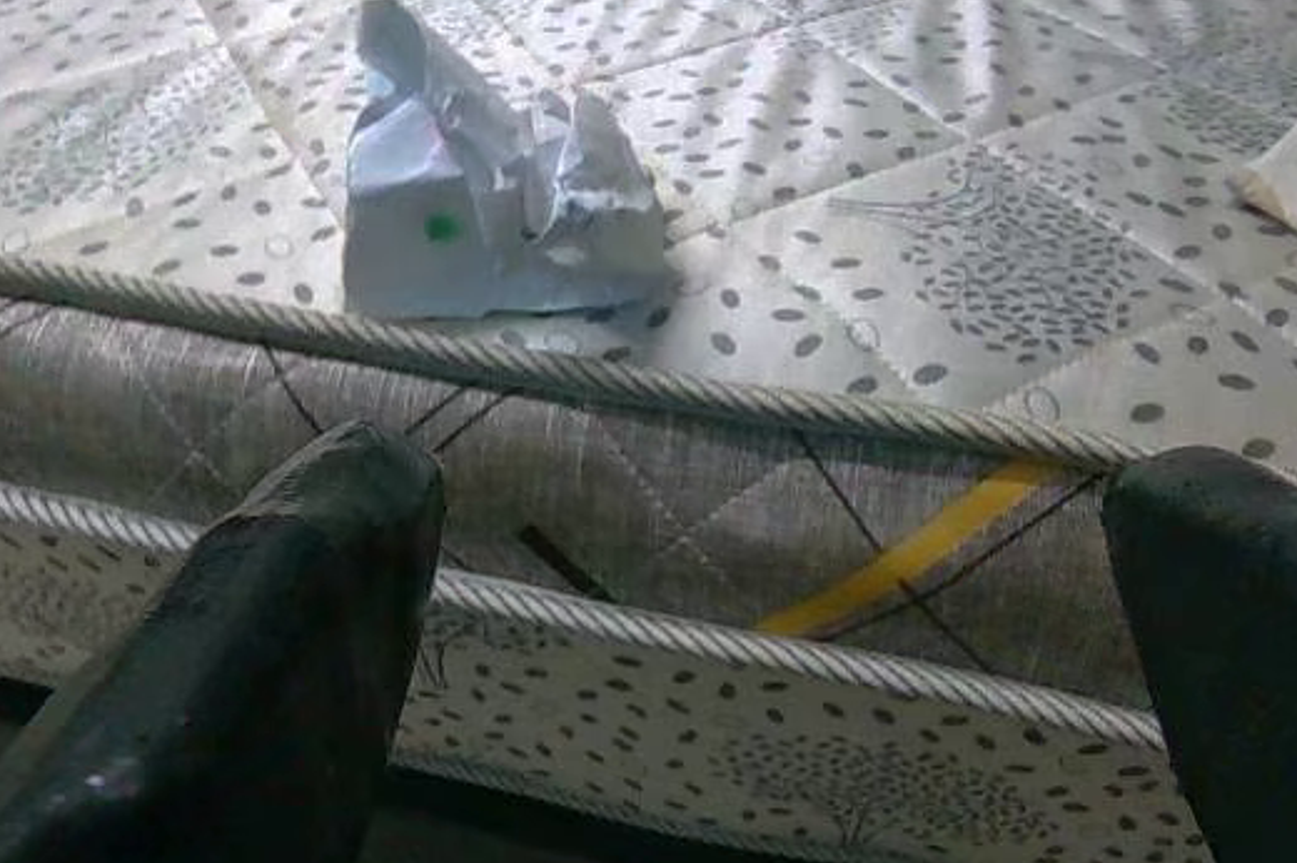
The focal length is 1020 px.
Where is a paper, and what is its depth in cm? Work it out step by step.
Position in the image: (490, 208)
Opposite edges: (350, 158), (634, 158)
Apparent size = 634 - 350 = 284 px
Real size ~ 7.2 cm
Depth = focal length * real size / apparent size = 1020 * 7.2 / 284 = 25.9 cm
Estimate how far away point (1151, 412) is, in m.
0.254
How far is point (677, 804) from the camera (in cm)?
37.2
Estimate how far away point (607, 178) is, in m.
0.256
